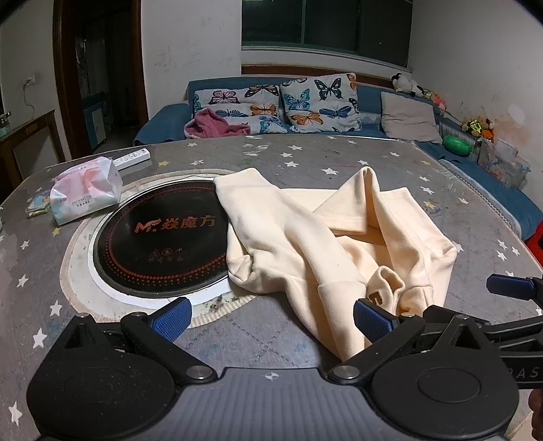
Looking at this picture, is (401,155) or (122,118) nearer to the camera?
(401,155)

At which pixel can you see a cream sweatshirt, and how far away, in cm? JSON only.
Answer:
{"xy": [326, 244], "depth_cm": 22.9}

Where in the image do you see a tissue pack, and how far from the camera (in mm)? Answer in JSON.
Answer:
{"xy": [87, 190], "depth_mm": 302}

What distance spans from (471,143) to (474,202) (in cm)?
185.1

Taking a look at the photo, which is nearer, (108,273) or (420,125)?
(108,273)

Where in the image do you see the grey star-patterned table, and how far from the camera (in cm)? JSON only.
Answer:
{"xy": [305, 159], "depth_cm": 47.3}

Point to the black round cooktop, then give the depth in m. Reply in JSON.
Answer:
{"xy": [160, 244], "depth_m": 0.288}

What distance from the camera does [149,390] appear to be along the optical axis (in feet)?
0.156

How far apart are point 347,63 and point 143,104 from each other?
2019 mm

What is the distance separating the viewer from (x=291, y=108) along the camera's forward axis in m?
1.660

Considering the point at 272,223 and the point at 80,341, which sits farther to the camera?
the point at 272,223

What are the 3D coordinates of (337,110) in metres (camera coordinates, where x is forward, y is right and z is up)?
(1.698, 0.489, 0.970)

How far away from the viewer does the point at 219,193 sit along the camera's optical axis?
35.5 cm

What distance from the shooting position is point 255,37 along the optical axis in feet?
6.447

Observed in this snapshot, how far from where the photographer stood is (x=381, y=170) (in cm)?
45.9

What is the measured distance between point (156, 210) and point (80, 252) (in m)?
0.130

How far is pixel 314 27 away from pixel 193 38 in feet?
4.594

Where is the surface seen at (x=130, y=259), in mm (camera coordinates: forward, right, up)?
(266, -171, -25)

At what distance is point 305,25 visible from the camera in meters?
1.935

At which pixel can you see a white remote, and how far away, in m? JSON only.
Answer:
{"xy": [132, 158], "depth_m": 0.452}

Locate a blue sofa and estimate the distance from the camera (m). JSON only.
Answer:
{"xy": [370, 100], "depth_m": 1.782}

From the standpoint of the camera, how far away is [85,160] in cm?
51.2

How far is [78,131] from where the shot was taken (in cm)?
169.6
